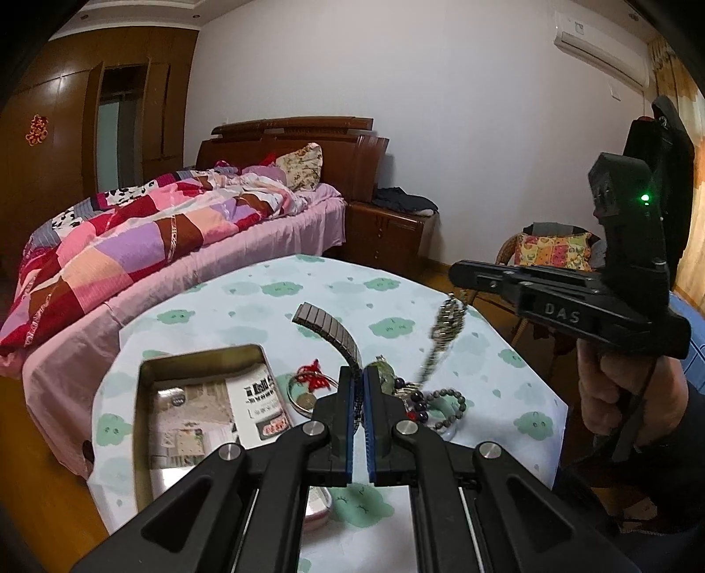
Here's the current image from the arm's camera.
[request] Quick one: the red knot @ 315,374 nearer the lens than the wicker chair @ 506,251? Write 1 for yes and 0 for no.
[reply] 1
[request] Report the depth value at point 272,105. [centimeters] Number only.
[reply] 187.9
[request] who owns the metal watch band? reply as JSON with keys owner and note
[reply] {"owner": null, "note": "can't tell ownership from a photo"}
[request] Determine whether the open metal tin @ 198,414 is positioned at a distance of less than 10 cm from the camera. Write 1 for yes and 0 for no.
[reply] 0
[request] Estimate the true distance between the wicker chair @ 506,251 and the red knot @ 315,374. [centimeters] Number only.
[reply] 121.3
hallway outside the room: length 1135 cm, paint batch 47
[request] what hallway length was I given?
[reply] 1135 cm
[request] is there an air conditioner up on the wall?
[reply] Yes, upper right.
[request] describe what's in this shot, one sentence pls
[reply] A bedroom seen from a gripper camera, with the jaws holding a metal watch-style band over a cloud-patterned table that has a tin and some jewelry on it, a second handheld device at right, and an unmade bed behind.
